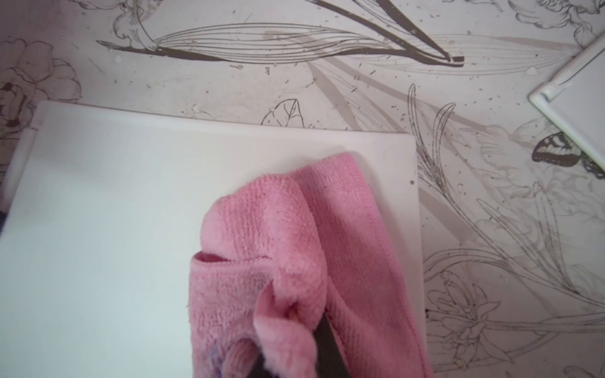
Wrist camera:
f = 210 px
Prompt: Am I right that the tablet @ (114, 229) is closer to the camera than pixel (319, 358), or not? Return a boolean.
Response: false

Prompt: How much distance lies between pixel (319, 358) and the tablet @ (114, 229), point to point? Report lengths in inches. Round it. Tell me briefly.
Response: 5 inches

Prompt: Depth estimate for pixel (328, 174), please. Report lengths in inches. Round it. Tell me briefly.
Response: 5 inches, roughly.

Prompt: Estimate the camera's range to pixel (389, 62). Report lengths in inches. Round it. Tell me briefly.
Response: 6 inches.

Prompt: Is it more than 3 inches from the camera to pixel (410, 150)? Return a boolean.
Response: true

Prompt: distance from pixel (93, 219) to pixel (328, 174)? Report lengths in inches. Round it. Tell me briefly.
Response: It's about 6 inches.

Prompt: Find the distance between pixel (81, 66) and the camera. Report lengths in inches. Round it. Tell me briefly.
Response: The camera is 6 inches from pixel (81, 66).

